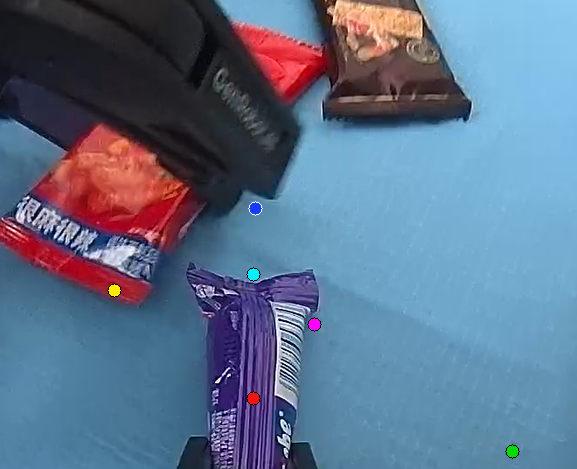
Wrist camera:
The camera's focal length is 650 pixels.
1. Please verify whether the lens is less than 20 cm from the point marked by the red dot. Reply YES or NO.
YES
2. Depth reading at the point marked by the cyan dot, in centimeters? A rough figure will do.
21 cm
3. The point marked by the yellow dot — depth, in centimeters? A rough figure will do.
20 cm
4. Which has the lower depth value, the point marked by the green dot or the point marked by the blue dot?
the point marked by the green dot
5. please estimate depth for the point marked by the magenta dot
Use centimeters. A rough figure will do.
20 cm
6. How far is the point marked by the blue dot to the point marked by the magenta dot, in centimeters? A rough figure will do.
5 cm
